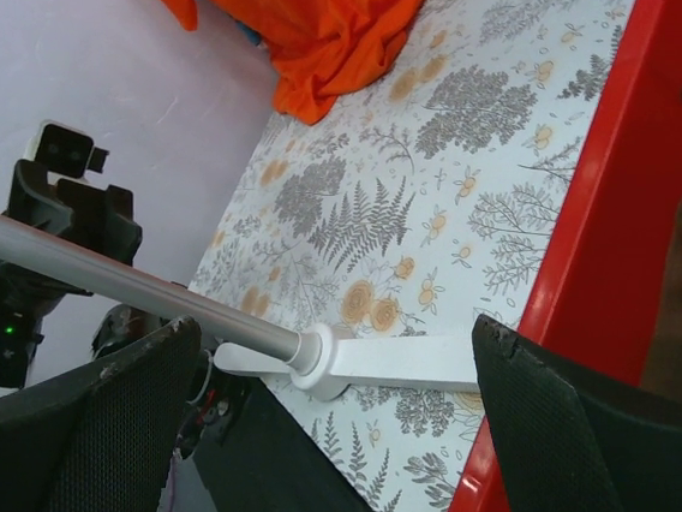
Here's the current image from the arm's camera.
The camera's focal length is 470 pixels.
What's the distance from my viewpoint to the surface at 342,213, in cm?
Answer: roughly 48.4 cm
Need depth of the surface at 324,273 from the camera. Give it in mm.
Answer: roughly 464 mm
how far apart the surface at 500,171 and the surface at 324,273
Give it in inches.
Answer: roughly 7.8 in
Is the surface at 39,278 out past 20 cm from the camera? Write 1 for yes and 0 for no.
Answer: 1
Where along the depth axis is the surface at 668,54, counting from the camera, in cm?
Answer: roughly 18.9 cm
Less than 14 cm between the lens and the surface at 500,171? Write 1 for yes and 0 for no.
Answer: 0
